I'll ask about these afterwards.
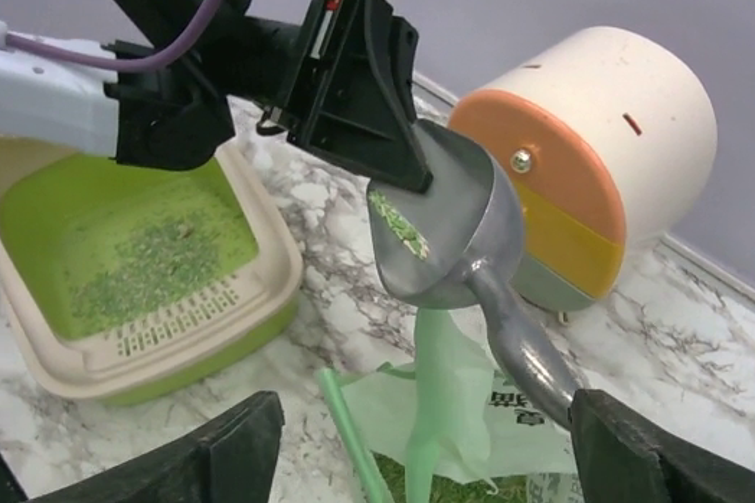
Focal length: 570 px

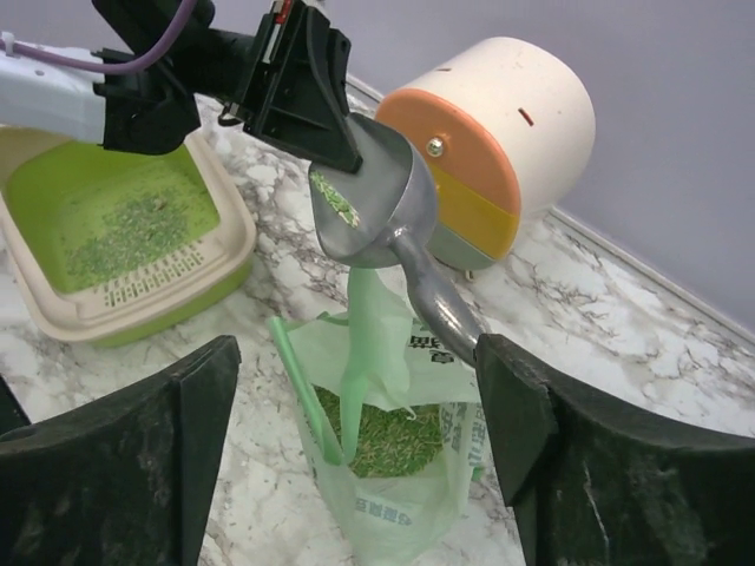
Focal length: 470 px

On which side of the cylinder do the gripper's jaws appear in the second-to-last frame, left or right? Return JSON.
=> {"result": "left"}
